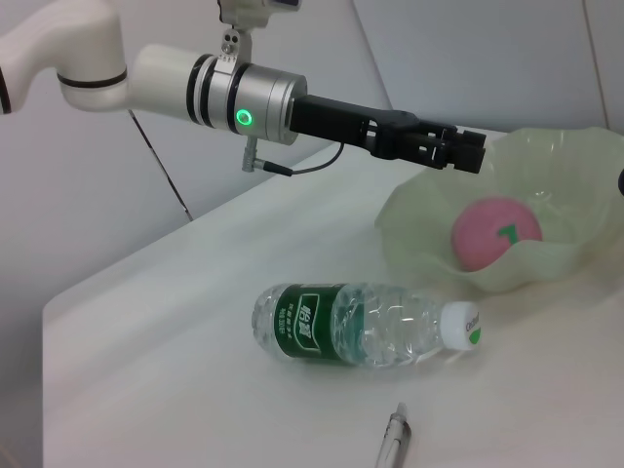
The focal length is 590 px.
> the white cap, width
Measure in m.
The span of the white cap from edge to edge is 0.027 m.
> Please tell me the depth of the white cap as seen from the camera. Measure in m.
By my estimate, the white cap is 0.386 m from the camera.
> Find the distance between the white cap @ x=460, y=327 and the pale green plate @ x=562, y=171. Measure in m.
The straight-line distance between the white cap @ x=460, y=327 and the pale green plate @ x=562, y=171 is 0.226 m.
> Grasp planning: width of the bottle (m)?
For the bottle, the width is 0.059 m.
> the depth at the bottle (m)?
The distance from the camera to the bottle is 0.414 m.
